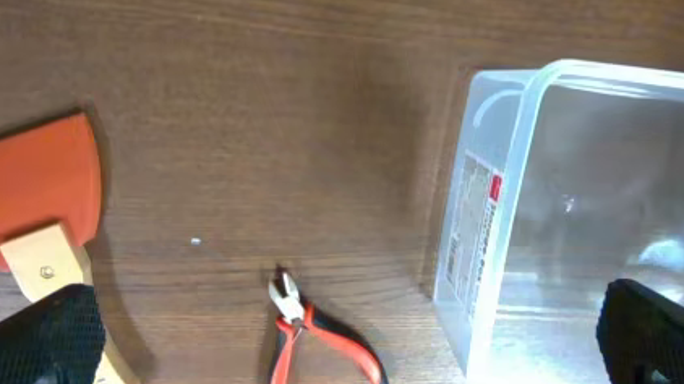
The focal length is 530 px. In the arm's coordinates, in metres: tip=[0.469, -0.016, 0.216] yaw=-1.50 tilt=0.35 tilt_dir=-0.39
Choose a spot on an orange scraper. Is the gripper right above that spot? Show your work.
Orange scraper: pixel (8, 193)
Spot straight below the gripper: (290, 127)
Error right in the image ≈ -0.157 m
Error up in the image ≈ -0.034 m
Image right, in the arm's axes = (cos(yaw), sin(yaw)) = (cos(-1.50), sin(-1.50)) = (0.071, -0.997)
Image up, in the arm's axes = (-sin(yaw), cos(yaw)) = (0.997, 0.071)
Move = error right · image right + error up · image up = -0.157 · (0.071, -0.997) + (-0.034) · (0.997, 0.071) = (-0.045, 0.154) m
New position = tip + move = (0.469, -0.016) + (-0.045, 0.154) = (0.424, 0.138) m
Length of the move = √((-0.045)² + 0.154²) = 0.160 m
Lined up (within 0.02 m)? 0.160 ≥ 0.02, so no
